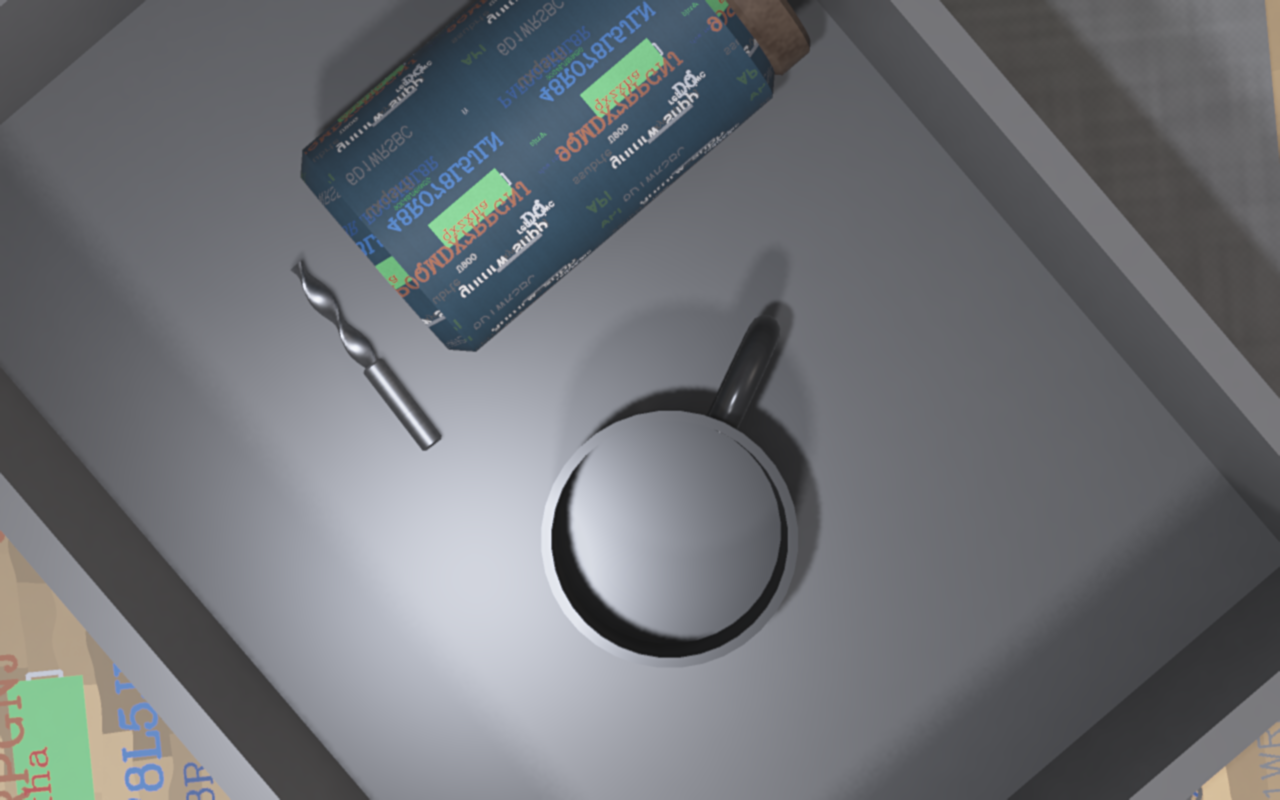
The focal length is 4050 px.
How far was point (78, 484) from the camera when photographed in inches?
49.98

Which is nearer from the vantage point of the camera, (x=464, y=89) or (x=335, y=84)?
(x=464, y=89)

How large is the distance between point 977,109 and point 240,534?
0.303 meters

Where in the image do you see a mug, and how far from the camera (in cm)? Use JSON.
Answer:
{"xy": [674, 527], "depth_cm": 131.1}

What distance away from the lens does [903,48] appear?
120.6cm

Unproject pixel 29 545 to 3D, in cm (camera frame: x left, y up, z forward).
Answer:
(17.3, -4.1, 114.8)

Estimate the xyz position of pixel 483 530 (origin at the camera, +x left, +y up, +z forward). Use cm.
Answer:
(5.1, -4.2, 131.5)

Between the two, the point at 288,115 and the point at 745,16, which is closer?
the point at 745,16

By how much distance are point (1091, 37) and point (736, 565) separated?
0.207 m

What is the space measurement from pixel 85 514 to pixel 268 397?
0.332 ft

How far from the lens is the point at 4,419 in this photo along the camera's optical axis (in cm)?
123.4

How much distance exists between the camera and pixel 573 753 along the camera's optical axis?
1.316 m

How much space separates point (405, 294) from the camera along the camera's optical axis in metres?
1.230

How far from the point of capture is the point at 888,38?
122.0 cm

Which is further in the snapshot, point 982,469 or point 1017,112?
point 982,469

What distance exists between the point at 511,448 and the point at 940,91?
202 millimetres

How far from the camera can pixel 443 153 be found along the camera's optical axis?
1223mm

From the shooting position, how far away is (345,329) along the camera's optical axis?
1.309 m
